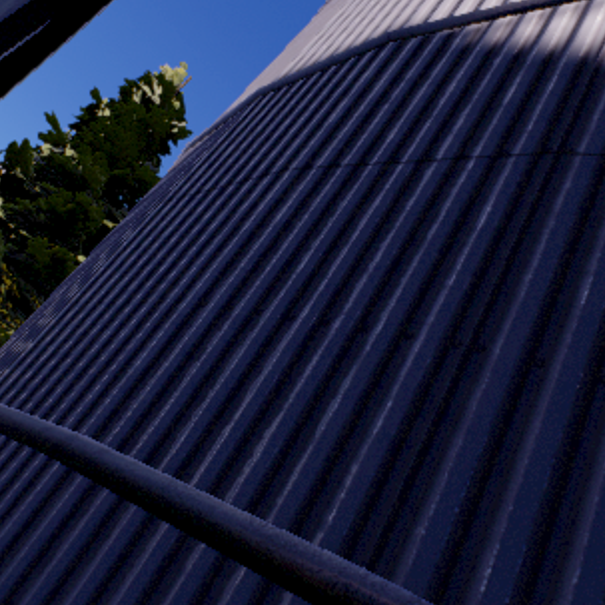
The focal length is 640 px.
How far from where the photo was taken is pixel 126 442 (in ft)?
8.40

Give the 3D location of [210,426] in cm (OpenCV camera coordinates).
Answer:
(-33, 43, 239)

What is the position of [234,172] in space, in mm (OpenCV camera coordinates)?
(-435, -852, 4040)

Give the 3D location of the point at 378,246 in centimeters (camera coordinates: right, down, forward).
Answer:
(31, -24, 261)

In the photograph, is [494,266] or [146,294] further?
[146,294]

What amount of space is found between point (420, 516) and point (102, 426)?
1.46m

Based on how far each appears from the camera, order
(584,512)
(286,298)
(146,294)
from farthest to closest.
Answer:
(146,294) > (286,298) > (584,512)

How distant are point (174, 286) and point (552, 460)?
6.79 feet

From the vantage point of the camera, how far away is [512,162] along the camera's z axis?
2.55 metres

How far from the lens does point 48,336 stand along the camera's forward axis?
3.94 meters

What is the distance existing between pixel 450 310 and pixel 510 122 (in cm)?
108

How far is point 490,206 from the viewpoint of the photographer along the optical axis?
243 centimetres

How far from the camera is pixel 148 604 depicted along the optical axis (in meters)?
2.01

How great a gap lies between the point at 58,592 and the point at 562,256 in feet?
6.46

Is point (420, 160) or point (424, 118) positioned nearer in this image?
point (420, 160)

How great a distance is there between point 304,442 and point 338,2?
568 centimetres

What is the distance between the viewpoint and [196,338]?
9.19 ft

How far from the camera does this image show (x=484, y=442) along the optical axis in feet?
6.01

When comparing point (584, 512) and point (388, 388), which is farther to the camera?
point (388, 388)

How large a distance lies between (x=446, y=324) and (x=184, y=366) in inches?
44.4

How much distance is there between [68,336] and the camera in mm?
3716

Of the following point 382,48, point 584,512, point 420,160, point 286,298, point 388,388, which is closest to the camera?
point 584,512

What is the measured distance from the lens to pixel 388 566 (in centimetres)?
173
